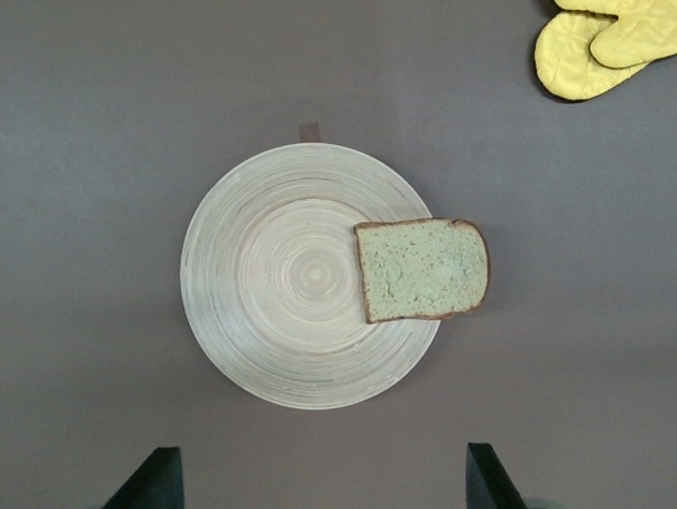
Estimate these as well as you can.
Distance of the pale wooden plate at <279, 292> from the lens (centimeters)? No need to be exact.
57 centimeters.
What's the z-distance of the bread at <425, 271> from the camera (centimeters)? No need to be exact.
52 centimeters.
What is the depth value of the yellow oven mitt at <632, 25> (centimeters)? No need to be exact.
52 centimeters.
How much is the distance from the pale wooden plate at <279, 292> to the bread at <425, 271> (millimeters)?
174 millimeters.
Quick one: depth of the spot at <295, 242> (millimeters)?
565 millimeters.
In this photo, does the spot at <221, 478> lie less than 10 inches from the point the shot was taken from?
Nope.
